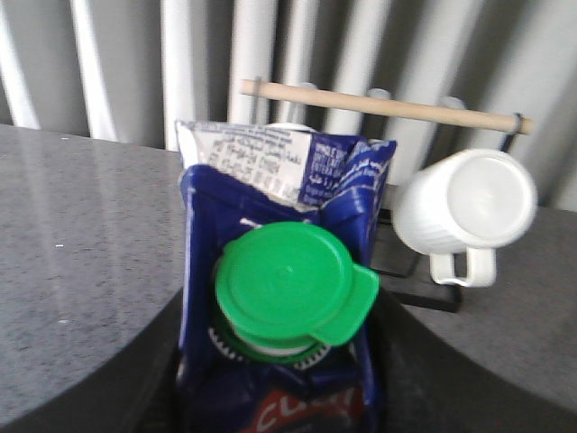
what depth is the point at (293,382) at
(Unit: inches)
Close to 3.4 inches.
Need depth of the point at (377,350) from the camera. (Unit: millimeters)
It's 92 millimeters away.
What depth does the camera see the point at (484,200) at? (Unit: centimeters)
Its depth is about 32.0 centimeters.
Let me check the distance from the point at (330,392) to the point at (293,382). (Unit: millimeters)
8 millimeters
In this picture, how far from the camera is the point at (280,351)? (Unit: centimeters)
Roughly 8.5 centimeters from the viewpoint.
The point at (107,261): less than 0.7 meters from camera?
Yep.
